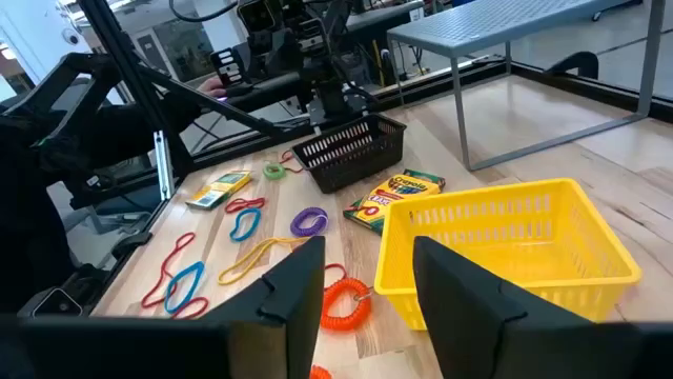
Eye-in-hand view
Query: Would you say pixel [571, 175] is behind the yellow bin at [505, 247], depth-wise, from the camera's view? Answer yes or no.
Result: Yes
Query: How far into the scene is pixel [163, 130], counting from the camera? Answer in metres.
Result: 0.716 metres
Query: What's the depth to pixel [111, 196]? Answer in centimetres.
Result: 79.0 centimetres
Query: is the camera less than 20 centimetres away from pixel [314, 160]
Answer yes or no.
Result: No
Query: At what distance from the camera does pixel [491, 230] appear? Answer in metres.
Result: 0.305 metres
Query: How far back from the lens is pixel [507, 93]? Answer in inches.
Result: 24.3 inches
